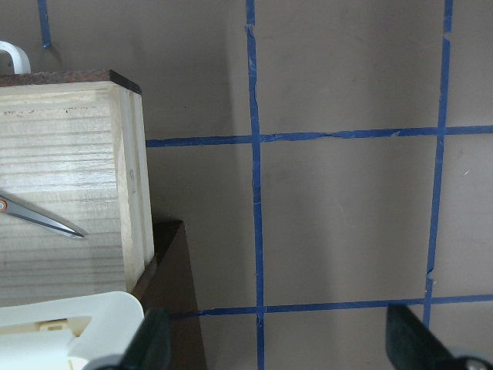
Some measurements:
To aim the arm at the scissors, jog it 9 inches left and 1 inch up.
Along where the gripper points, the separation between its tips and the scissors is 7 inches.
